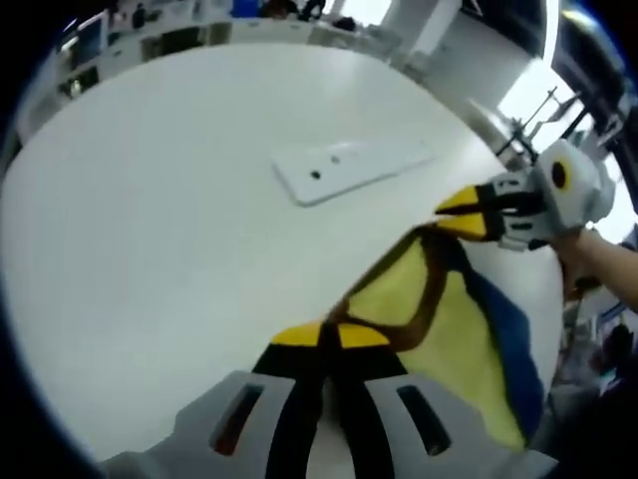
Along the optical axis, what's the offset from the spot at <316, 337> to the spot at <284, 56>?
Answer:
That's about 0.287 metres.
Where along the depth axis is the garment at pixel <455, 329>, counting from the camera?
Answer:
The depth is 0.149 metres.
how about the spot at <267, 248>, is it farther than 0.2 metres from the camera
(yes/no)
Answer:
No.
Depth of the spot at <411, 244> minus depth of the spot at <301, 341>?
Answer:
Around 0.103 metres, I think.
